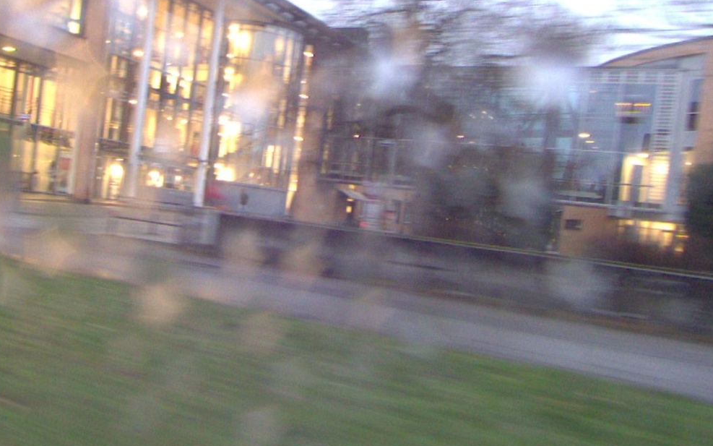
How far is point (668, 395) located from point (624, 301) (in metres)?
5.38

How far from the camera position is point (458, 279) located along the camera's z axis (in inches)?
484

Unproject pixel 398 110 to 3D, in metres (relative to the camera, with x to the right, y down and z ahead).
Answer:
(1.03, -2.76, 18.52)

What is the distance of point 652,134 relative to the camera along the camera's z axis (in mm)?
44000

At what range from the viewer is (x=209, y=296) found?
875 centimetres

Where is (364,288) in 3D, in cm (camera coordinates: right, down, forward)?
(11, 104, 1189)

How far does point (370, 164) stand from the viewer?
71.2 feet

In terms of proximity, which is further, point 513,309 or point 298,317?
point 513,309

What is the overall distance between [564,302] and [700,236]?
7.57 meters

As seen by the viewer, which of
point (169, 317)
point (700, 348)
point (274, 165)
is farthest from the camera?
point (274, 165)

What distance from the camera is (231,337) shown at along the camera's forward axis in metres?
6.64

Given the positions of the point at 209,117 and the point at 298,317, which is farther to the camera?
the point at 209,117

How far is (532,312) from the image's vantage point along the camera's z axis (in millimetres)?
11594

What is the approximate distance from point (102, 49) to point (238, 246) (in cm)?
2139

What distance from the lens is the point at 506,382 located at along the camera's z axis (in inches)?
239

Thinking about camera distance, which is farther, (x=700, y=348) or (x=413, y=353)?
(x=700, y=348)

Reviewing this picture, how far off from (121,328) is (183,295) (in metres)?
1.90

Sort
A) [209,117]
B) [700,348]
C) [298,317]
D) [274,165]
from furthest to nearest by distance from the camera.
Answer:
1. [274,165]
2. [209,117]
3. [700,348]
4. [298,317]

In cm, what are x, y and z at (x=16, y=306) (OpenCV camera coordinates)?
(-334, 80, 666)

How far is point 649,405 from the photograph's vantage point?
585 cm

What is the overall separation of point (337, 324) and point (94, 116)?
26.9m

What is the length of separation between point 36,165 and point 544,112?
27.1m

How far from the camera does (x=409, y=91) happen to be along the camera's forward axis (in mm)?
17053
